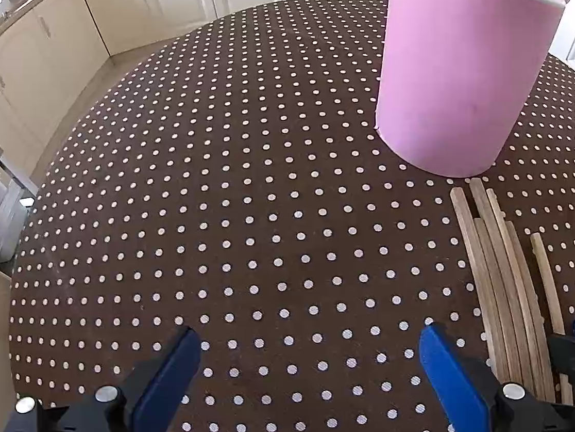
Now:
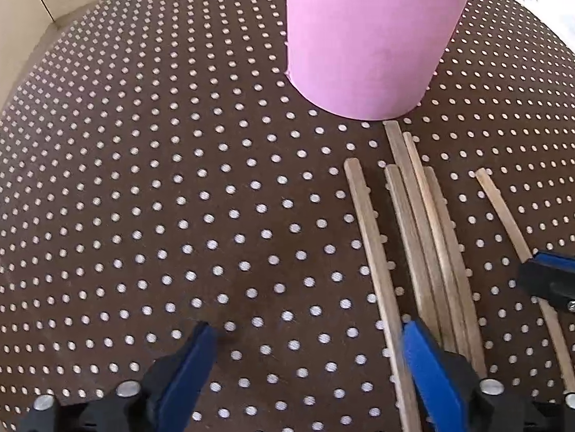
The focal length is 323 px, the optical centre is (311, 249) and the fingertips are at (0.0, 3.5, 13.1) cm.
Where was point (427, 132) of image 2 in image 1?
[503, 190]
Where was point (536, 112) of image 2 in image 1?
out of view
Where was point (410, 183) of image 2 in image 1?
[495, 236]
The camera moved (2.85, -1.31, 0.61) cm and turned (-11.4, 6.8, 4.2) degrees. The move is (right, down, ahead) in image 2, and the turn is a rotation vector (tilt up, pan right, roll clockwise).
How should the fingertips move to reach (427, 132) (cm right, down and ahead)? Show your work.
Same point in image 1: (503, 190)
Lens distortion: too large to triangulate
Estimated depth ≈ 16.9 cm
Right of the camera ≈ 6.7 cm
Down from the camera ≈ -6.7 cm
From the fingertips = (right, down, depth) - fingertips = (6.7, -6.7, 16.9) - (0.0, 3.5, 13.1) = (6.7, -10.2, 3.8) cm
Is that point where the fingertips would close? no
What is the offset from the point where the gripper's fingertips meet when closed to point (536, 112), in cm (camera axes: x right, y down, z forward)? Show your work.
Same point in image 1: out of view, so can't triangulate
Estimated depth ≈ 18.5 cm
Right of the camera ≈ 17.2 cm
Down from the camera ≈ -10.4 cm
From the fingertips = (right, down, depth) - fingertips = (17.2, -10.4, 18.5) - (0.0, 3.5, 13.1) = (17.2, -13.9, 5.4) cm
Is that point where the fingertips would close? no
